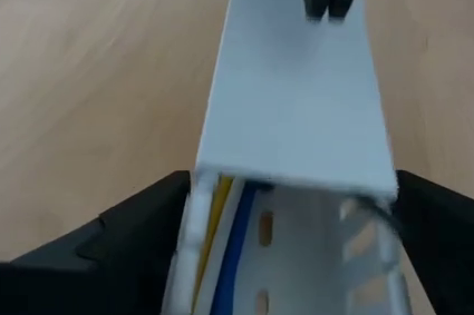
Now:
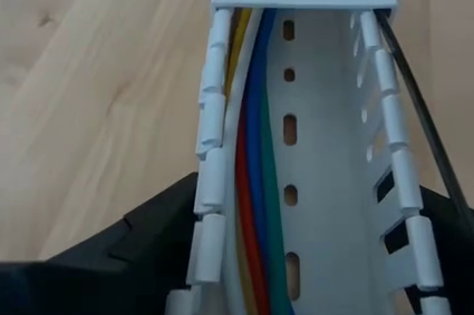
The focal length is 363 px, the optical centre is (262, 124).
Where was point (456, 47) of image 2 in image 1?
out of view
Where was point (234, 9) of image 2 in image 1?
moved
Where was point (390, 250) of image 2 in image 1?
on the gripper
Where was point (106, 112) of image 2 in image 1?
out of view
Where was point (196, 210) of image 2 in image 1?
on the gripper
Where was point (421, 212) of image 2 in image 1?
on the gripper
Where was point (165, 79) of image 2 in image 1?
out of view
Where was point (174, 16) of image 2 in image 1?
out of view
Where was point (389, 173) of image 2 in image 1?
on the gripper
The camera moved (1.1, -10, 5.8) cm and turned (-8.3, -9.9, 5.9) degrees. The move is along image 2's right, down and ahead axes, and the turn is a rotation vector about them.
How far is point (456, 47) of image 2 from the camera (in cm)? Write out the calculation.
In image 1: out of view, so can't triangulate
Depth by eye ≈ 15.9 cm
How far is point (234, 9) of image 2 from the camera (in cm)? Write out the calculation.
In image 1: it moved, so can't triangulate
Depth by eye ≈ 10.7 cm
